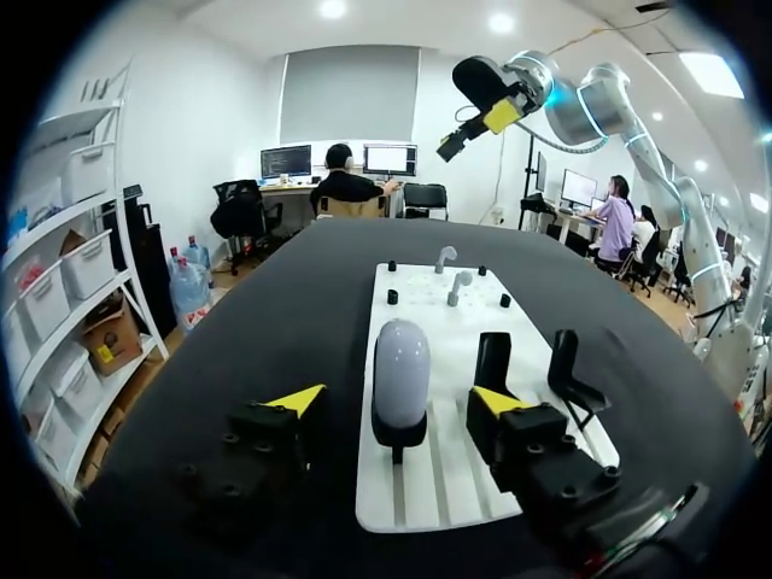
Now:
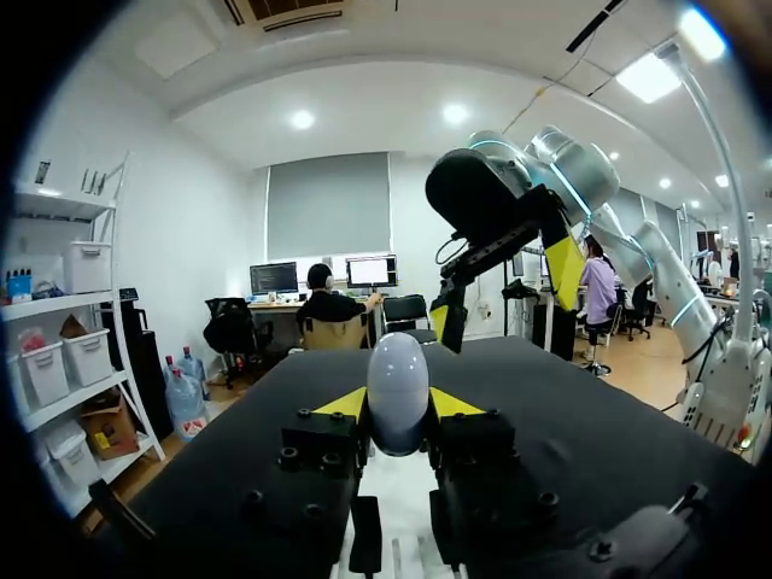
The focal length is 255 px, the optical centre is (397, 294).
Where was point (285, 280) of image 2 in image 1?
[298, 163]
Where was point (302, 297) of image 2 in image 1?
[315, 179]
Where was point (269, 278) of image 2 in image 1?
[281, 161]
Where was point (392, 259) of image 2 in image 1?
[413, 149]
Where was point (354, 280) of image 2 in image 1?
[370, 166]
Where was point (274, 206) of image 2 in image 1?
[290, 92]
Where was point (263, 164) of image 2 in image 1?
[281, 52]
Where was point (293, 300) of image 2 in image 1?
[305, 183]
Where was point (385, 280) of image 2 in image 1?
[403, 169]
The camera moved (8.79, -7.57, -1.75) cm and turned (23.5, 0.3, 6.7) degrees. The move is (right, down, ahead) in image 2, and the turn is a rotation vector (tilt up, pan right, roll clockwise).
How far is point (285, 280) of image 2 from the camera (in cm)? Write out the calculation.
Match in image 1: (298, 163)
Lens distortion: too large to triangulate
Estimated depth ~ 256.1 cm
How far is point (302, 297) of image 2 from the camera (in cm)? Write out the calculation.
Match in image 1: (315, 179)
Lens distortion: too large to triangulate
Estimated depth ~ 251.7 cm
